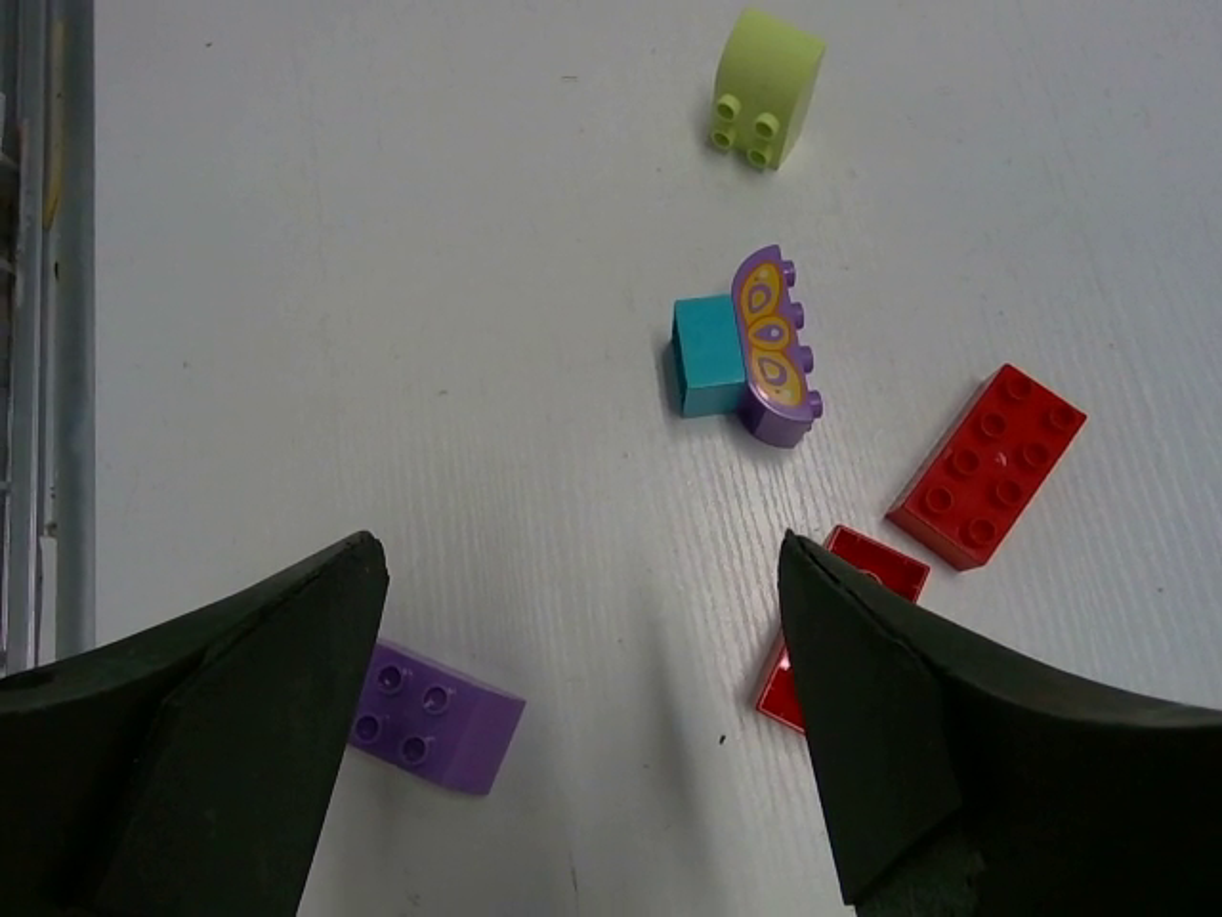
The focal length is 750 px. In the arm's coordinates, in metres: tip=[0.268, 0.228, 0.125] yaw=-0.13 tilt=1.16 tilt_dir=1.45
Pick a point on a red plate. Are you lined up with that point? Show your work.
Red plate: pixel (881, 560)
Going straight down, the gripper lands at: (600, 606)
Error right in the picture ~ 0.089 m
Error up in the picture ~ 0.012 m
Picture right, in the arm's axes = (cos(yaw), sin(yaw)) = (cos(-0.13), sin(-0.13)) = (0.992, -0.130)
Picture up, in the arm's axes = (-sin(yaw), cos(yaw)) = (0.130, 0.992)
Move = error right * picture right + error up * picture up = 0.089 * (0.992, -0.130) + 0.012 * (0.130, 0.992) = (0.090, 0.000) m
Target = tip + move = (0.268, 0.228) + (0.090, 0.000) = (0.358, 0.228) m
Length of the move = sqrt(0.090**2 + 0.000**2) = 0.090 m
Lined up (within 0.02 m)? 0.090 >= 0.02, so no
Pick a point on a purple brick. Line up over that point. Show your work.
Purple brick: pixel (432, 713)
Going straight down, the gripper lands at: (600, 606)
Error right in the picture ~ -0.050 m
Error up in the picture ~ -0.035 m
Picture right, in the arm's axes = (cos(yaw), sin(yaw)) = (cos(-0.13), sin(-0.13)) = (0.992, -0.130)
Picture up, in the arm's axes = (-sin(yaw), cos(yaw)) = (0.130, 0.992)
Move = error right * picture right + error up * picture up = -0.050 * (0.992, -0.130) + (-0.035) * (0.130, 0.992) = (-0.054, -0.028) m
Target = tip + move = (0.268, 0.228) + (-0.054, -0.028) = (0.214, 0.200) m
Length of the move = sqrt((-0.054)**2 + (-0.028)**2) = 0.061 m
Already lined up (within 0.02 m)? 0.061 >= 0.02, so no
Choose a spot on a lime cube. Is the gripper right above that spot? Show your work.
Lime cube: pixel (768, 79)
Going straight down, the gripper lands at: (600, 606)
Error right in the picture ~ 0.059 m
Error up in the picture ~ 0.177 m
Picture right, in the arm's axes = (cos(yaw), sin(yaw)) = (cos(-0.13), sin(-0.13)) = (0.992, -0.130)
Picture up, in the arm's axes = (-sin(yaw), cos(yaw)) = (0.130, 0.992)
Move = error right * picture right + error up * picture up = 0.059 * (0.992, -0.130) + 0.177 * (0.130, 0.992) = (0.082, 0.168) m
Target = tip + move = (0.268, 0.228) + (0.082, 0.168) = (0.350, 0.396) m
Length of the move = sqrt(0.082**2 + 0.168**2) = 0.187 m
Lined up (within 0.02 m)? 0.187 >= 0.02, so no
